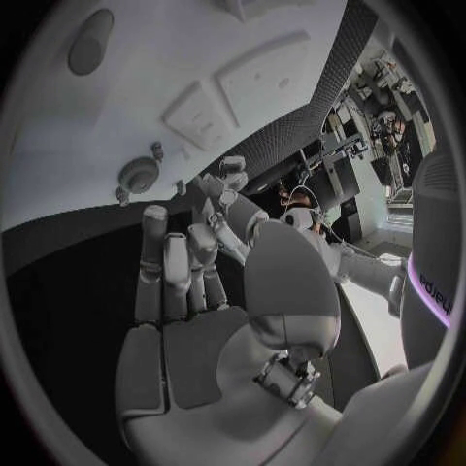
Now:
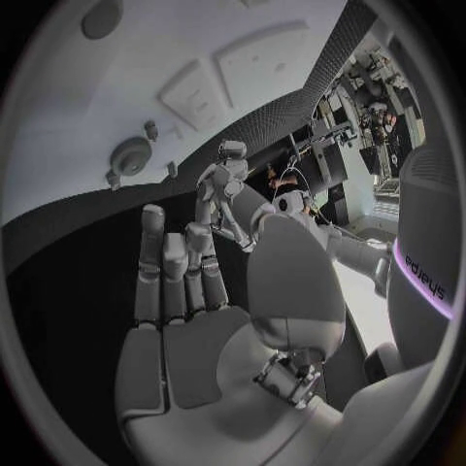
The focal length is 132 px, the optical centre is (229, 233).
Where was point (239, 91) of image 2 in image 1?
[244, 110]
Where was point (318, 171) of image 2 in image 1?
[330, 186]
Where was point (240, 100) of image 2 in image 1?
[245, 119]
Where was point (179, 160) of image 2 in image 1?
[187, 179]
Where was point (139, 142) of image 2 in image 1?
[146, 162]
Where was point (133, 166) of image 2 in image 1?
[141, 184]
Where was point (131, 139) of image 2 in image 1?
[138, 159]
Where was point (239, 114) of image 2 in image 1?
[246, 132]
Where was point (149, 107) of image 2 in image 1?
[154, 129]
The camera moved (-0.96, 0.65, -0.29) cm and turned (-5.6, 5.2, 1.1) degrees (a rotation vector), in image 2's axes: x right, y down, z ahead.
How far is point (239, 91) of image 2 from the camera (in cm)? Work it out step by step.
Match in image 1: (244, 110)
Lens distortion: small
With the camera's turn undone = (244, 110) rotated by (5.6, -5.2, -1.1) degrees = (230, 84)
Shift in x = 230 - 239 = -9 px, too small to triangulate
Estimated depth ~ 15.0 cm
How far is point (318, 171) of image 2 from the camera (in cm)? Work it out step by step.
Match in image 1: (330, 186)
Lens distortion: too large to triangulate
Estimated depth ~ 102.0 cm
